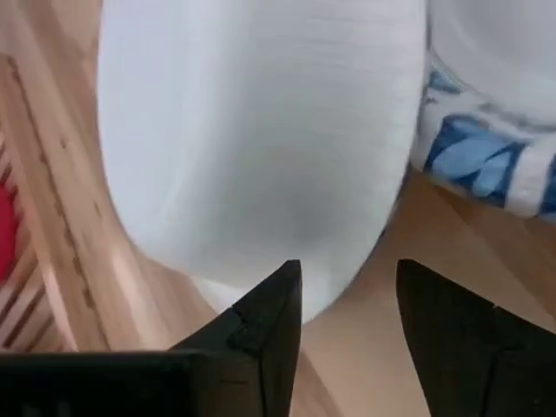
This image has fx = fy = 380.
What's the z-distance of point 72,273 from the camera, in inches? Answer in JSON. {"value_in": 11.6}
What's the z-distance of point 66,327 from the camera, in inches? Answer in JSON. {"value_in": 10.6}
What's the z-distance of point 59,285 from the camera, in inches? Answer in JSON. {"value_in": 11.2}
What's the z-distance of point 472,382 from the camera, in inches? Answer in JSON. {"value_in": 2.4}
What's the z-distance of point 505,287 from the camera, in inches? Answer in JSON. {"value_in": 4.5}
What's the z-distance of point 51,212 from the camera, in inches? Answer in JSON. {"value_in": 12.8}
